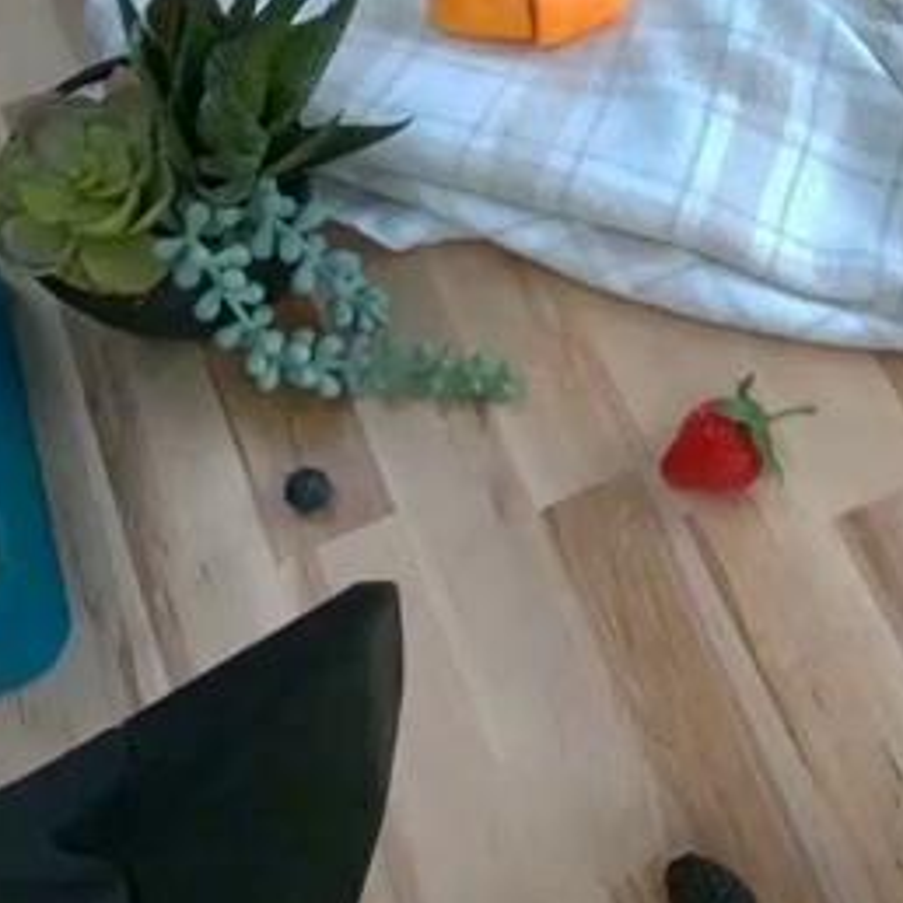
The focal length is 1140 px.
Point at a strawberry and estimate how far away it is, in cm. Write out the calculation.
Position in the image: (722, 442)
Edge pixels: (686, 416), (777, 467)
Span in pixels = sqrt((777 - 686)^2 + (467 - 416)^2) = 104 px
Physical span ≈ 3.6 cm
Distance = focal length * physical span / span in pixels = 1140 * 3.6 / 104 = 39.5 cm
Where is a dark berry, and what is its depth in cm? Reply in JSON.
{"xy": [708, 897], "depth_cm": 33.0}
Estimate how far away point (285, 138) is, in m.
0.362
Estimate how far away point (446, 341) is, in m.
0.415
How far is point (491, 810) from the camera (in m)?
0.352
